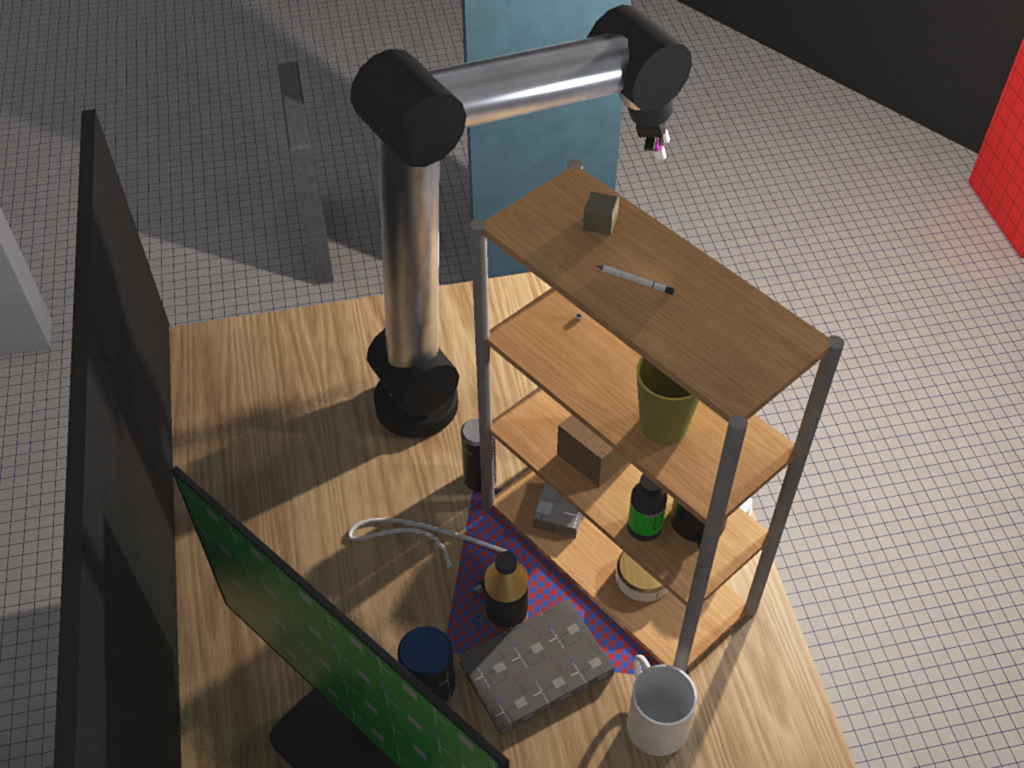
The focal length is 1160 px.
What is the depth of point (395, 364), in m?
1.831
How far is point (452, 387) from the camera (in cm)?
188.2
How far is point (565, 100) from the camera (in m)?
1.599
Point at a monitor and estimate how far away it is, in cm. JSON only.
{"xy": [330, 663], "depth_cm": 141.2}
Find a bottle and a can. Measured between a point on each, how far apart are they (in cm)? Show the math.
Bottle: pixel (506, 592), depth ≈ 160.9 cm
Can: pixel (429, 659), depth ≈ 154.9 cm
Difference in the image plane ≈ 12.9 cm
Depth difference = 160.9 - 154.9 = 6.0 cm
Distance = √(difference in the image plane² + depth difference²) = √(12.9² + 6.0²) = 14.2 cm
